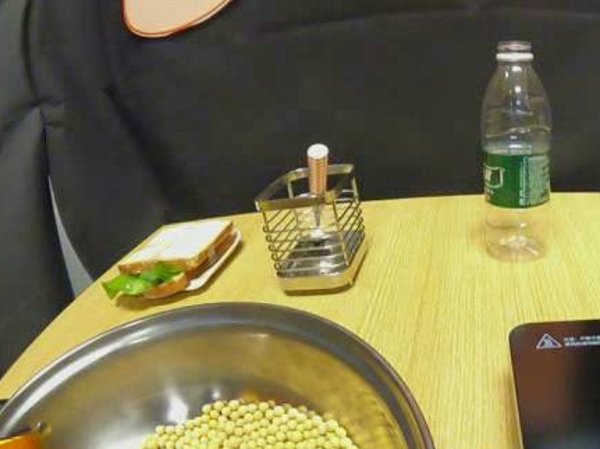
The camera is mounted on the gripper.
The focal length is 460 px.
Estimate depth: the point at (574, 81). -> About 49.7 centimetres.
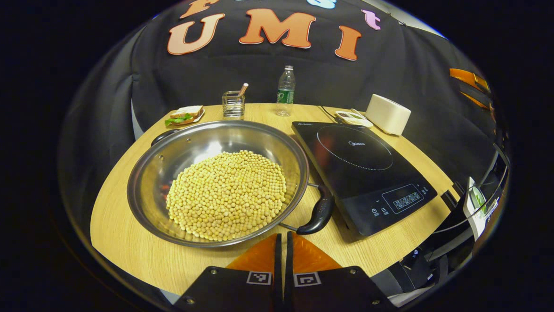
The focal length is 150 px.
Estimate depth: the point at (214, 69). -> About 59.0 centimetres.
